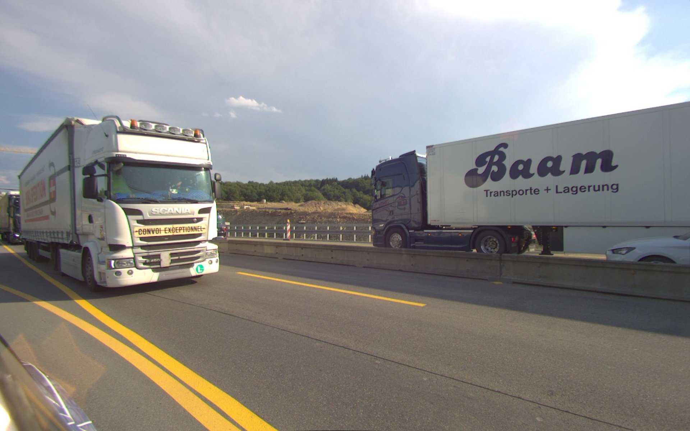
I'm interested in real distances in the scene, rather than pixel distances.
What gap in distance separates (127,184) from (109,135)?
2.24 meters

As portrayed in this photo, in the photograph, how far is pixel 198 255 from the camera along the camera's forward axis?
8.51 meters

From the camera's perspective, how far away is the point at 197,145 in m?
8.72

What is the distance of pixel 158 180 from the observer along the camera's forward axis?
9901mm

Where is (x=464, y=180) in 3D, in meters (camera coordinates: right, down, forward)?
(4.27, -1.13, 12.22)

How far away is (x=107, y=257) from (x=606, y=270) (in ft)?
31.4

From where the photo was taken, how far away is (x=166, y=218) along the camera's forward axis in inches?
313

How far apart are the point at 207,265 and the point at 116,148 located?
3.14 m

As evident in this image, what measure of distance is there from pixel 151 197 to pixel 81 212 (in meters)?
1.73

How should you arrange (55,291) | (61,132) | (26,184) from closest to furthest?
1. (55,291)
2. (61,132)
3. (26,184)

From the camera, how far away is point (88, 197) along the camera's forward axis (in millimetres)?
7330

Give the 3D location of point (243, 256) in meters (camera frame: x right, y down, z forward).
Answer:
(-3.98, 1.71, 14.83)

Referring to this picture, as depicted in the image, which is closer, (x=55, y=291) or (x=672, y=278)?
(x=672, y=278)

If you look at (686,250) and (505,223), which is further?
(505,223)

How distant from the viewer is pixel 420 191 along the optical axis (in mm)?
13577

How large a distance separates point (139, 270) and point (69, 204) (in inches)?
135

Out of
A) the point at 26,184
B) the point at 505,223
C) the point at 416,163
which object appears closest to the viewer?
the point at 505,223

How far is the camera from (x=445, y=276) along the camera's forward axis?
8.62 m

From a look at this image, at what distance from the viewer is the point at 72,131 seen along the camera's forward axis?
9.14 metres

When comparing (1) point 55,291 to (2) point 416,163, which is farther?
(2) point 416,163

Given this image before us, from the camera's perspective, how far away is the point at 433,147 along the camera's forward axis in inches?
515

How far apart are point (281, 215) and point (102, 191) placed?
35.9 m

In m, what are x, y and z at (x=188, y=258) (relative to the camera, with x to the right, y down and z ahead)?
(-3.46, 0.97, 8.20)
